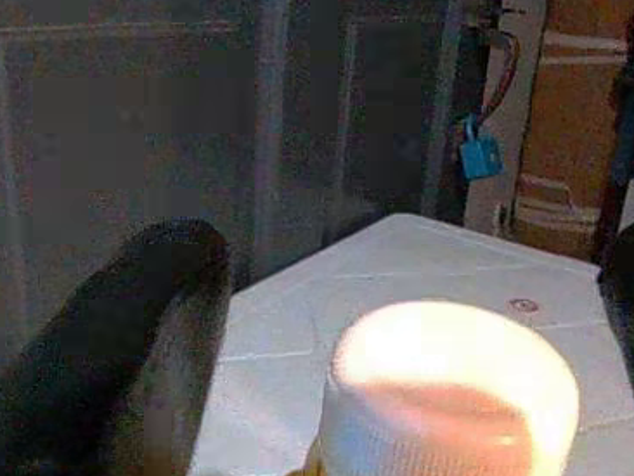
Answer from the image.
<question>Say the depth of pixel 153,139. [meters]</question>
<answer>0.438 m.</answer>
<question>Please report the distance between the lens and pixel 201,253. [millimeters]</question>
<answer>89 mm.</answer>
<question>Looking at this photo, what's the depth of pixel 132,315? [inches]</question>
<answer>2.8 in.</answer>
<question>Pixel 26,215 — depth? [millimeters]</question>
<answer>376 mm.</answer>
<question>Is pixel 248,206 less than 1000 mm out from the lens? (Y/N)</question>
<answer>Y.</answer>
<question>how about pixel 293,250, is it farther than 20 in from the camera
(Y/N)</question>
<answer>Y.</answer>
